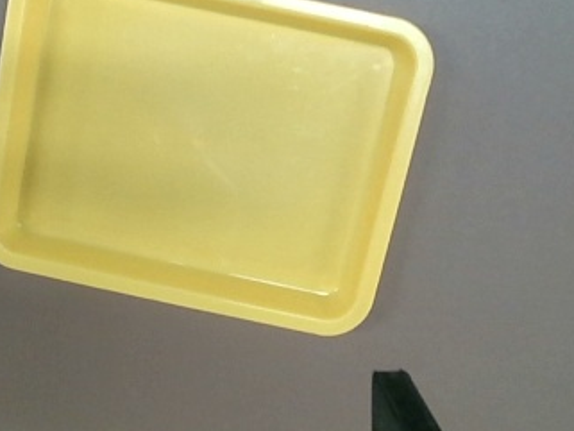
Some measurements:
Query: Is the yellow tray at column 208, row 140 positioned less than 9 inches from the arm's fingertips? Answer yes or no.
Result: No
